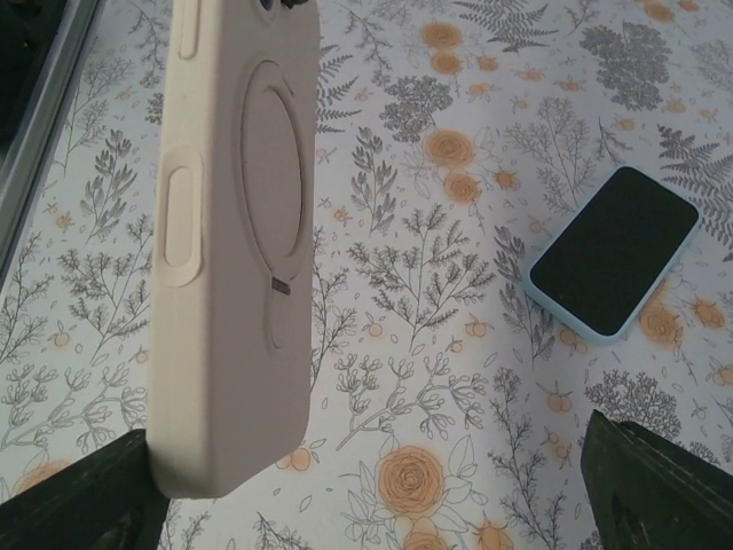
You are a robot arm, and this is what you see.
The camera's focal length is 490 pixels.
If I wanted my jaws lined up with the phone seen at 592,275, how far would I slide sideways, in cm? Digits only. Count right as positive.
=> +14.1
What is the vertical displacement of the cream case seen at 231,249 from the gripper axis in the tool frame, in cm? Digits only. Positive means down.
=> -3.5
In the approach direction, what's the distance between the fingertips and the phone seen at 592,275, in cm? Digits only.
=> 24.3
Left or right of the claw is the pale blue case seen at 596,338?
=> right
Which way must you shift to be aligned with the cream case seen at 231,249: left or right?
=> left
